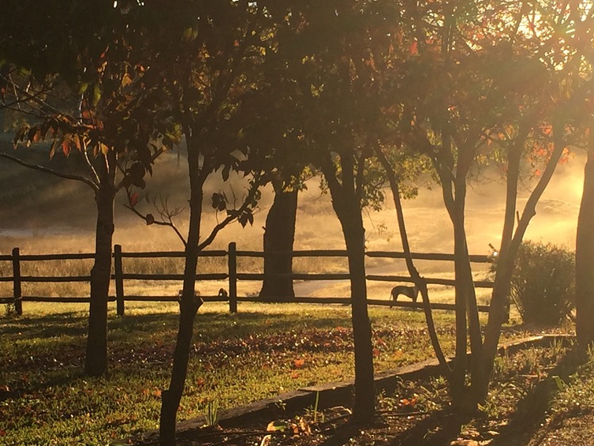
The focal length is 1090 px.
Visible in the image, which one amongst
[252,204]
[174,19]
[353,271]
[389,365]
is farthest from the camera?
[389,365]

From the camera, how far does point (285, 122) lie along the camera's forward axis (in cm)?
709

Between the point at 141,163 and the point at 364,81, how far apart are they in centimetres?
229

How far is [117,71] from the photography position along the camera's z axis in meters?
6.80

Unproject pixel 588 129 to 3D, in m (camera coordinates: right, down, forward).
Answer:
(3.57, -1.14, 13.50)

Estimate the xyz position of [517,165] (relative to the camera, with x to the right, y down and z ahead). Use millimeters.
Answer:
(2224, -581, 11094)

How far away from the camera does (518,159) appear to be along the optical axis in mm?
11188

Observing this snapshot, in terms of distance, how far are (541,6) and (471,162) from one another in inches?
66.4

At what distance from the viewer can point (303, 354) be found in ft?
50.6

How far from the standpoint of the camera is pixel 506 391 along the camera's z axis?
37.2 ft

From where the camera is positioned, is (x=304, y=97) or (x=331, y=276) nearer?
(x=304, y=97)

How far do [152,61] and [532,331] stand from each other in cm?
1345

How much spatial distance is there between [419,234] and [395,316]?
53.1m

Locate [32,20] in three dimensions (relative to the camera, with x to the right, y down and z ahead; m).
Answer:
(-1.43, -1.10, 5.89)

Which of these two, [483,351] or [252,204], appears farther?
[483,351]

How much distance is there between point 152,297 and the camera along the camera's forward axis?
83.2ft

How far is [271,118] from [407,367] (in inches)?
224

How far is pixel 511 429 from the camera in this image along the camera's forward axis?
944cm

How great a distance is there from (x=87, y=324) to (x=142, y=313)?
2.59m

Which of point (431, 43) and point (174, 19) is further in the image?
point (431, 43)

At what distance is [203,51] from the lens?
7232mm

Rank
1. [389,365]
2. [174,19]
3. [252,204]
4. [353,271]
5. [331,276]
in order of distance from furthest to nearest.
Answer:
[331,276]
[389,365]
[353,271]
[252,204]
[174,19]

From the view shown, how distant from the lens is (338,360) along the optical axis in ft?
48.3
